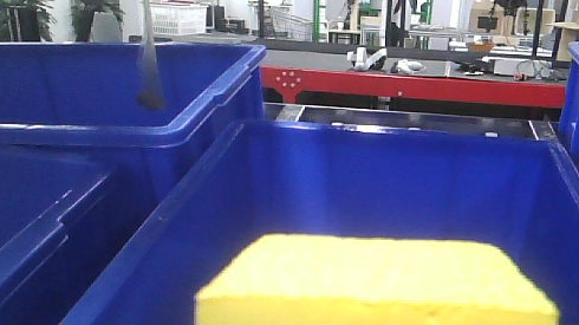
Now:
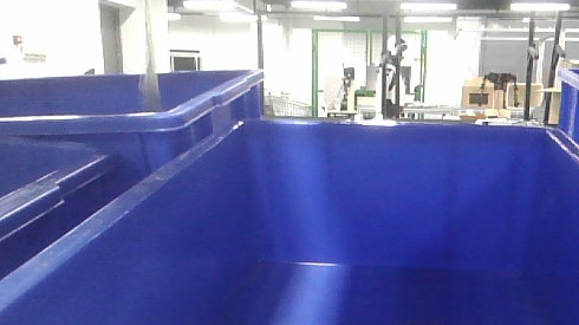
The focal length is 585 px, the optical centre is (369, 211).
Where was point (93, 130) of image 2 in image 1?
[94, 144]
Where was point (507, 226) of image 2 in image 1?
[503, 233]
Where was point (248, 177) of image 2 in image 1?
[249, 179]
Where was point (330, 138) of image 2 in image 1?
[331, 144]
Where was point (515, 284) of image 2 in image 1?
hidden
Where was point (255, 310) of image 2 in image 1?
hidden
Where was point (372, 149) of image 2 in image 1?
[373, 155]
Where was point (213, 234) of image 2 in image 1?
[214, 251]
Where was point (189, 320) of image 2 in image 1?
out of view
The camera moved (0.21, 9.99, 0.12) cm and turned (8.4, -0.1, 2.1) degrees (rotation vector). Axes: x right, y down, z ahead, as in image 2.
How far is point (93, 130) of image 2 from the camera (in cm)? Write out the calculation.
Match in image 1: (94, 144)
Lens distortion: small
Without the rotation = (94, 144) rotated by (-8.4, 0.1, -2.1) degrees = (96, 240)
Parallax in y = 240 - 130 = 110 px
Pixels from centre = 240 - 211 = 29 px
Depth = (focal length × move down - pixels from centre × move ahead) / parallax = (585 × 9.99 - 29 × 0.12) / 110 = (5844.15 - 3.48) / 110 = 5840.67 / 110 = 53.1 cm
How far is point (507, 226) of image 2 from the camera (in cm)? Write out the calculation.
Match in image 1: (503, 233)
Lens distortion: small
Without the rotation = (503, 233) rotated by (-8.4, 0.1, -2.1) degrees = (509, 315)
Parallax in y = 315 - 226 = 89 px
Pixels from centre = 315 - 211 = 104 px
Depth = (focal length × move down - pixels from centre × move ahead) / parallax = (585 × 9.99 - 104 × 0.12) / 89 = (5844.15 - 12.48) / 89 = 5831.67 / 89 = 65.5 cm
